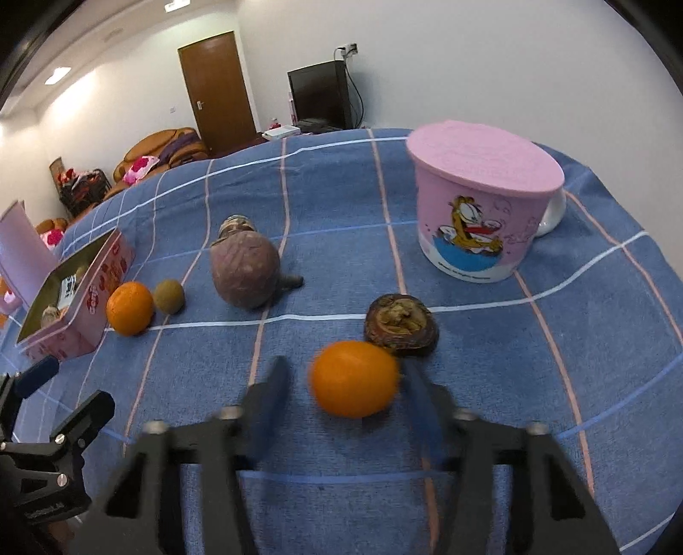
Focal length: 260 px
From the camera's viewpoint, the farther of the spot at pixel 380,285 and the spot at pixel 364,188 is the spot at pixel 364,188.
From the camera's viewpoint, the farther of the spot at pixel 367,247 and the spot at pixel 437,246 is the spot at pixel 367,247.
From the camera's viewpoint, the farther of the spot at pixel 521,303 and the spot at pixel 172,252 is the spot at pixel 172,252.
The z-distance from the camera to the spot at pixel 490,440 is 2.4 inches.
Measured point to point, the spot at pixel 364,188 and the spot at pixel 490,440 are 8.4 inches apart.
